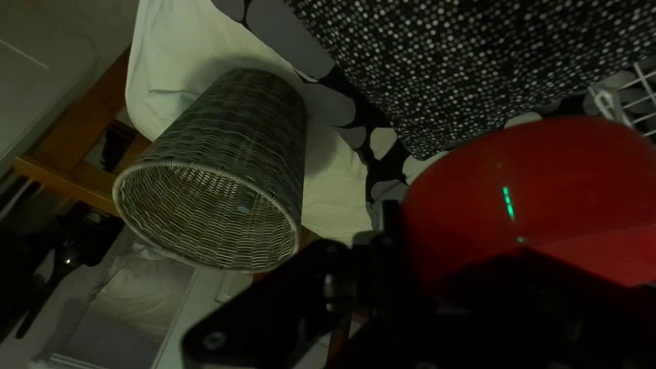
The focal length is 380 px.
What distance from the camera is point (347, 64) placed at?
1.320 feet

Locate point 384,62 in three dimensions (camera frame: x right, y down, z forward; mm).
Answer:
(54, -125, 380)

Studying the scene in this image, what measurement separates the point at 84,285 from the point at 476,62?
2.109 m

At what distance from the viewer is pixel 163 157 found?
45.4 cm

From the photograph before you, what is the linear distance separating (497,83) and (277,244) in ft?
1.304

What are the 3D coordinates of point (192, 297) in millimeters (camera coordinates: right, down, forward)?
(-555, 448, 1511)

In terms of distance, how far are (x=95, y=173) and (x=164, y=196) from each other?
288mm

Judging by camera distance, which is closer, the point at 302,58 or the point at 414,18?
the point at 414,18

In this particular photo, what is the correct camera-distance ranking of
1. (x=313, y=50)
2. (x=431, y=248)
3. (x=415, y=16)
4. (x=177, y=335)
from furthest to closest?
(x=177, y=335) > (x=313, y=50) > (x=415, y=16) > (x=431, y=248)

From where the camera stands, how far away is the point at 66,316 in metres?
1.780

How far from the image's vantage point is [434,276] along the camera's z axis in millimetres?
124

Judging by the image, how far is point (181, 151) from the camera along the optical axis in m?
0.461

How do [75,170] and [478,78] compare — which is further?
[75,170]

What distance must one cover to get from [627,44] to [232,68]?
1.806ft

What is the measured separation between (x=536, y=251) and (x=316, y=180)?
72.2cm

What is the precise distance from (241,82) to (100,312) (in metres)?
1.585

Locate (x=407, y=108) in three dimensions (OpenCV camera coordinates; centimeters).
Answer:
(8.7, -8.8, 42.8)

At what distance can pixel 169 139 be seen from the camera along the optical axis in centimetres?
49.0

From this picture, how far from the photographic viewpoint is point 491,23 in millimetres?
321

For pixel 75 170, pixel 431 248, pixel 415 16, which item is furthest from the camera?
pixel 75 170

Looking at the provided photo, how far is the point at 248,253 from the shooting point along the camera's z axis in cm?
64.1

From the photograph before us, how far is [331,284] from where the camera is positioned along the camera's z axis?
0.379ft

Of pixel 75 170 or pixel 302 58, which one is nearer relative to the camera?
pixel 302 58
